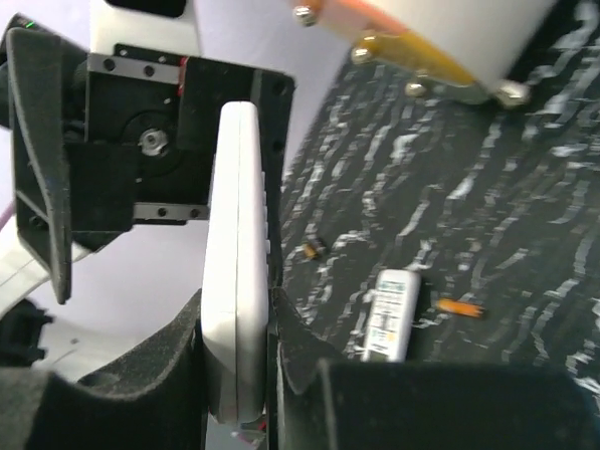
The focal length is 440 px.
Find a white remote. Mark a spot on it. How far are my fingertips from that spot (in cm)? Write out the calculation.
Where the fingertips would meet: at (239, 297), depth ≈ 14.9 cm
White remote: at (396, 286), depth ≈ 46.8 cm
Ahead = object depth - fingertip depth = 46.8 - 14.9 = 31.9 cm
Right of the fingertips ≈ 15.1 cm
Down from the fingertips ≈ 2.7 cm
Straight-line distance = √(ahead² + right² + down²) = √(31.9² + 15.1² + 2.7²) = 35.4 cm
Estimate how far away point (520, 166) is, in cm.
40.1
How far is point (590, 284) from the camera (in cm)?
32.4
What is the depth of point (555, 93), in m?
0.390
